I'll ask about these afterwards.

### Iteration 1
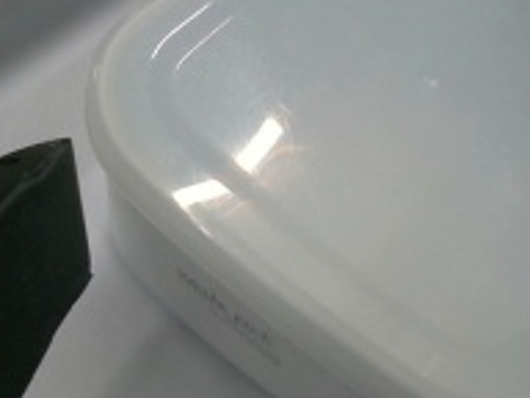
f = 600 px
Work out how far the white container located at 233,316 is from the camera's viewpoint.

6.1 inches.

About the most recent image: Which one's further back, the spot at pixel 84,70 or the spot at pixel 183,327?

The spot at pixel 84,70.


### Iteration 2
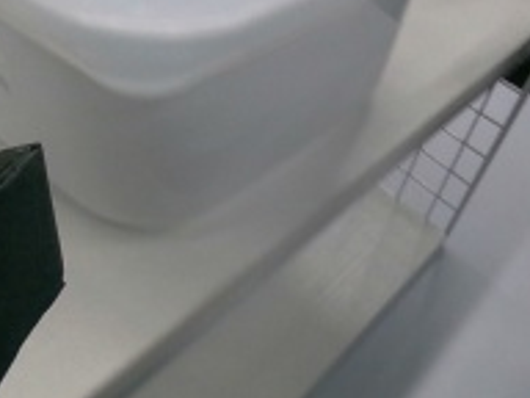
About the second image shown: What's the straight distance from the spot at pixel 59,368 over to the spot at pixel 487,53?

7.5 inches.

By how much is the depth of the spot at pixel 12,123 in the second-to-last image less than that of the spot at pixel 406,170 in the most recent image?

11.7 inches.

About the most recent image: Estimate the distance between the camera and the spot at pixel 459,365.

14.5 inches.

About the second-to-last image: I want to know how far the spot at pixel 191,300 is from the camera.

6.2 inches.

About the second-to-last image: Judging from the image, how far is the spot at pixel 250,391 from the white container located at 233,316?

0.8 inches.

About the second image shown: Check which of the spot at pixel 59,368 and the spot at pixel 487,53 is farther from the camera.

The spot at pixel 487,53.

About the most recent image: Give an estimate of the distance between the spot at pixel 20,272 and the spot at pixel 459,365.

13.4 inches.

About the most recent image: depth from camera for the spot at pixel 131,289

5.7 inches.

